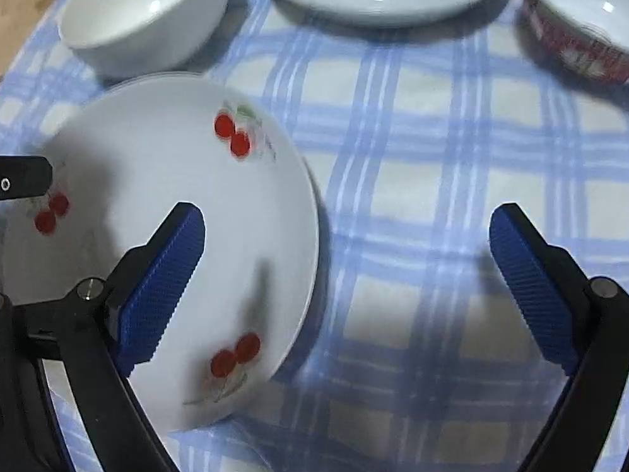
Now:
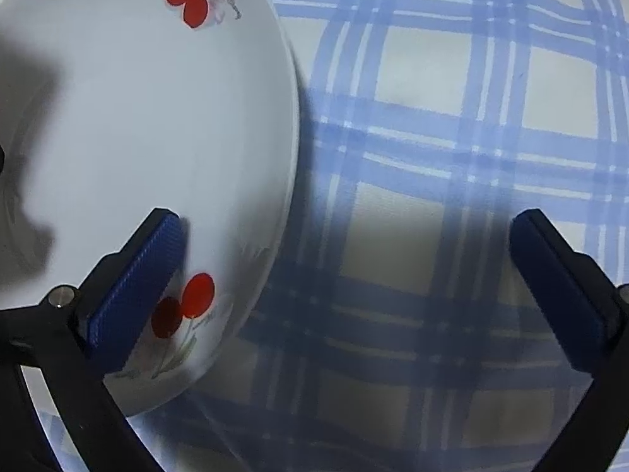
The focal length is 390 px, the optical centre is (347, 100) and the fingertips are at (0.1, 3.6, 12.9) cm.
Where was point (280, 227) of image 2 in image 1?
[305, 304]
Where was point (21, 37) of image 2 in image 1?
[90, 147]
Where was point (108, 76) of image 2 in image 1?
[171, 189]
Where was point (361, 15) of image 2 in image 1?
[362, 149]
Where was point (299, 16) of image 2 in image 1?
[316, 152]
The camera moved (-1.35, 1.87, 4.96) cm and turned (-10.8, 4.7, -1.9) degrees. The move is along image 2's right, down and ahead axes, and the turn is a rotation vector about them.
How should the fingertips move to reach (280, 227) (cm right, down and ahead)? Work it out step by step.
Same point in image 1: (305, 304)
Lens distortion: too large to triangulate
Depth by eye ≈ 8.9 cm
Right of the camera ≈ -1.6 cm
Down from the camera ≈ 3.1 cm
Offset = (right, down, depth) - fingertips = (-1.6, 3.1, 8.9) - (0.1, 3.6, 12.9) = (-1.7, -0.5, -4.0) cm
Between the fingers? maybe
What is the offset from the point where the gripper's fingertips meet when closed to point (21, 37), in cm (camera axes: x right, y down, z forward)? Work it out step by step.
Same point in image 1: (90, 147)
Lens distortion: too large to triangulate
Depth by eye ≈ 14.4 cm
Right of the camera ≈ -16.5 cm
Down from the camera ≈ -3.2 cm
Offset = (right, down, depth) - fingertips = (-16.5, -3.2, 14.4) - (0.1, 3.6, 12.9) = (-16.6, -6.8, 1.5) cm
Between the fingers? no
